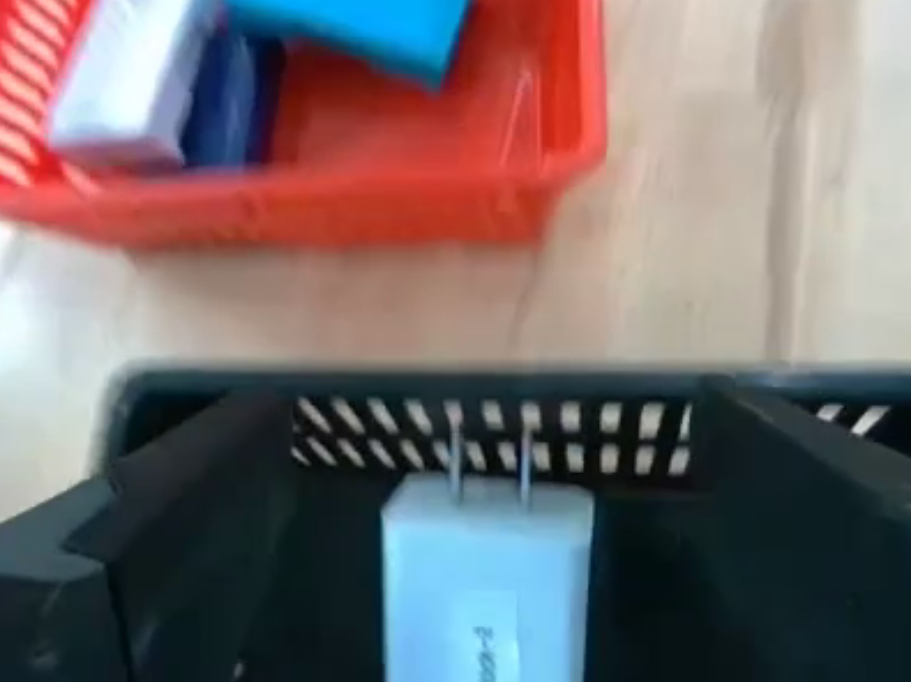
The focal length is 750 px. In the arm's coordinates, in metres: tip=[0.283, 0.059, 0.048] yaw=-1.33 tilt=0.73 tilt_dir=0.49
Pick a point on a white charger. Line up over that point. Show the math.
White charger: pixel (485, 567)
Going straight down, the gripper lands at: (517, 431)
Offset right in the image ≈ -0.007 m
Offset up in the image ≈ -0.023 m
Image right, in the arm's axes = (cos(yaw), sin(yaw)) = (cos(-1.33), sin(-1.33)) = (0.238, -0.971)
Image up, in the arm's axes = (-sin(yaw), cos(yaw)) = (0.971, 0.238)
Move = offset right * image right + offset up * image up = -0.007 * (0.238, -0.971) + (-0.023) * (0.971, 0.238) = (-0.024, 0.001) m
Target = tip + move = (0.283, 0.059) + (-0.024, 0.001) = (0.259, 0.060) m
Distance to move = sqrt((-0.024)^2 + 0.001^2) = 0.024 m
Lined up before the move (within 0.02 m)? 0.024 >= 0.02, so no
